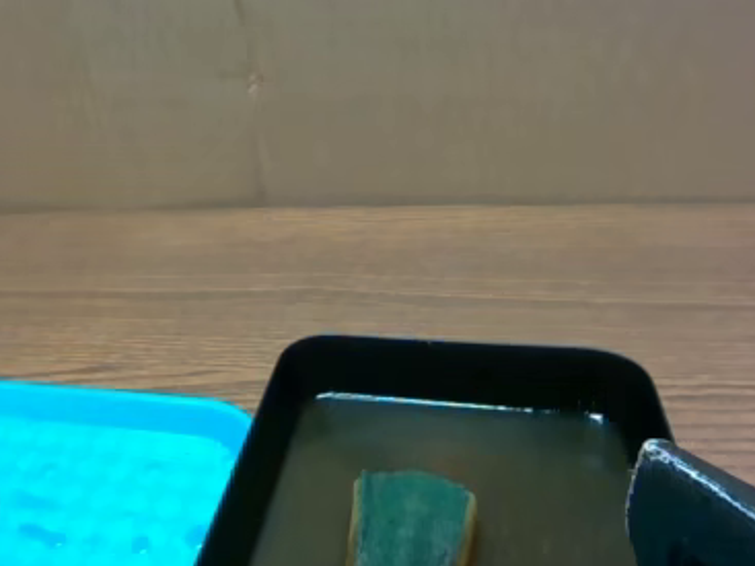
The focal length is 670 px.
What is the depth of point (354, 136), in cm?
62.2
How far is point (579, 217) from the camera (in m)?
0.58
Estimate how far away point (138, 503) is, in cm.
32.8
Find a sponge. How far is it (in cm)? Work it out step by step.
Pixel: (410, 532)
Endpoints: (350, 533), (469, 545)
Size in the image = sqrt((469 - 350)^2 + (545 - 533)^2) = 120 px
Physical size: about 4.7 cm
Depth = focal length * physical size / size in the image = 670 * 4.7 / 120 = 26.2 cm
